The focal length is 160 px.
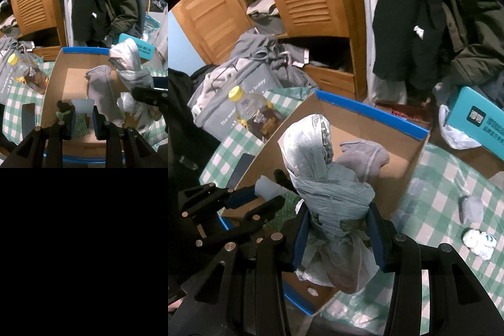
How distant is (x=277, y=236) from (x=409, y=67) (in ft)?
1.799

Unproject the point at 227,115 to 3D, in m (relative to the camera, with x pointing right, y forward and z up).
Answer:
(-0.386, 0.445, 0.184)

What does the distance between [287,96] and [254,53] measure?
8.97 inches

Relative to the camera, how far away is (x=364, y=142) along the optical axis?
0.271m

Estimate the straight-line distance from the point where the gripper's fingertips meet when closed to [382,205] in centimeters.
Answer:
17.7

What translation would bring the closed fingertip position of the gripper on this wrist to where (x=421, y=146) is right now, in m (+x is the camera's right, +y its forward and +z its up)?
(0.125, 0.083, 0.068)

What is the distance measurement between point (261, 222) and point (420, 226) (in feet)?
0.849

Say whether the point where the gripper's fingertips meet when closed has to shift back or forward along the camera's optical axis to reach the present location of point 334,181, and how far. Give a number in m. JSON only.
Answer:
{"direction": "back", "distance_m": 0.022}

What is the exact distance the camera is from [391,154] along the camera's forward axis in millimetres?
316

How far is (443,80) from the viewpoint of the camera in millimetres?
339

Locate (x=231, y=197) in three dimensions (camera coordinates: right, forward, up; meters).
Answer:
(-0.114, 0.143, -0.031)

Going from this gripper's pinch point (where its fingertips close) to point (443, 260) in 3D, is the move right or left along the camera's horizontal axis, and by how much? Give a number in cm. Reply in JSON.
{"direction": "right", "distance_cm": 4.8}

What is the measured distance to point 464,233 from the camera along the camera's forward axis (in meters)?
0.228

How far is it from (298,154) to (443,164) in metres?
0.304

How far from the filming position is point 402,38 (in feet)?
1.016

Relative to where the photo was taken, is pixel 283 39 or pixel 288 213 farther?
pixel 283 39

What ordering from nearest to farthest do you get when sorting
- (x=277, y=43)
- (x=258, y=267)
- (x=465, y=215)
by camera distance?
1. (x=258, y=267)
2. (x=465, y=215)
3. (x=277, y=43)

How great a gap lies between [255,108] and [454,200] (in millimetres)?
439

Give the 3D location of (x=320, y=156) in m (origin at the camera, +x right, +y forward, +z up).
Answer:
(-0.010, 0.103, 0.007)

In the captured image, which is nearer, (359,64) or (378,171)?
(378,171)

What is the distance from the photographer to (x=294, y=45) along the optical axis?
2.400ft

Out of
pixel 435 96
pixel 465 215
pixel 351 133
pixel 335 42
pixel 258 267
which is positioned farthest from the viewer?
pixel 335 42

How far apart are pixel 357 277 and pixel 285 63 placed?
100.5 centimetres

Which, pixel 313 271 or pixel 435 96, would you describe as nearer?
pixel 313 271

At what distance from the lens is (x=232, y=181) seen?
378 millimetres

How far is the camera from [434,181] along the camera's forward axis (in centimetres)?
27.1

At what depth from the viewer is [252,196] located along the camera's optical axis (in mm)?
169
